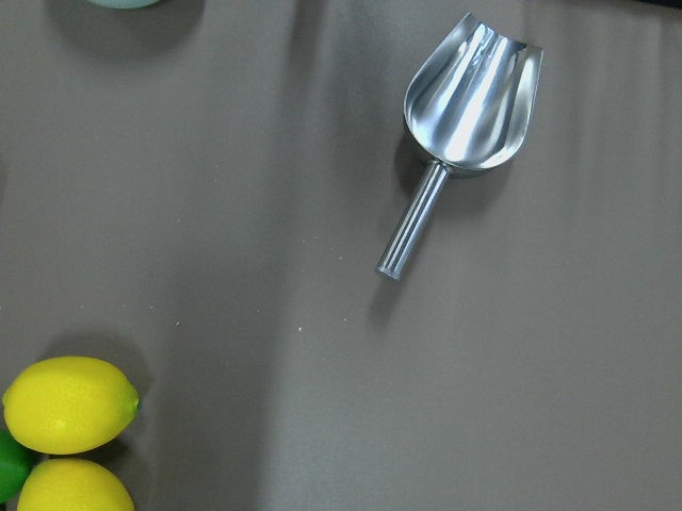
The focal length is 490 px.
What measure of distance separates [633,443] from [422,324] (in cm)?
19.5

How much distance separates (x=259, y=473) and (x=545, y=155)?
34.9cm

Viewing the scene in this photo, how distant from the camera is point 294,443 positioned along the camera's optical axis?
1.279ft

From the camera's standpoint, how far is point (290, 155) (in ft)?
1.349

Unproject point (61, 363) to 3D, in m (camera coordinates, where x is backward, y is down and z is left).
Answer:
(-0.348, 0.078, 0.199)

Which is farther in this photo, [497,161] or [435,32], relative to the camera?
[435,32]

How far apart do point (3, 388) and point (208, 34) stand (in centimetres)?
33.3

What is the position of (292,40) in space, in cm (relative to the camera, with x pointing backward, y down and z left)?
(-42.1, -18.2, 4.3)

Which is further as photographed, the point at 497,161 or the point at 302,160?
the point at 302,160

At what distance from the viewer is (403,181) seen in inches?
16.21

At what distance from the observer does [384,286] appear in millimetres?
403

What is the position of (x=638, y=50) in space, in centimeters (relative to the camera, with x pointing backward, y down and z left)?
(-42.8, -17.8, -25.9)

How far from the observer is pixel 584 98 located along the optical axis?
1.386ft

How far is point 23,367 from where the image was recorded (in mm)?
389

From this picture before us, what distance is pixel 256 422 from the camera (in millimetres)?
390

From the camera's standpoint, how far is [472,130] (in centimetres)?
39.3

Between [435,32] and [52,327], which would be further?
[435,32]

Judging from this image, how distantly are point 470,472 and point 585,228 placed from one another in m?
0.221

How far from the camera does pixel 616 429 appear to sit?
0.398 m

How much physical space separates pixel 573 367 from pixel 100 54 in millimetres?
472

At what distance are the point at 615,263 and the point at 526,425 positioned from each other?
0.153m
